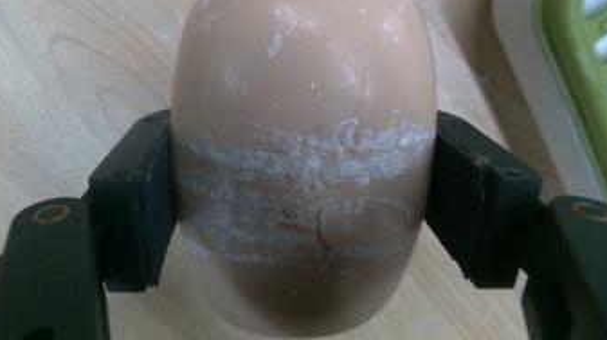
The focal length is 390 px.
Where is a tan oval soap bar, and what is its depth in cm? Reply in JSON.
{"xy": [299, 89], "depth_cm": 7.1}
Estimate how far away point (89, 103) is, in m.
0.130
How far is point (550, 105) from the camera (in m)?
0.122
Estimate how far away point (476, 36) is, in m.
0.134
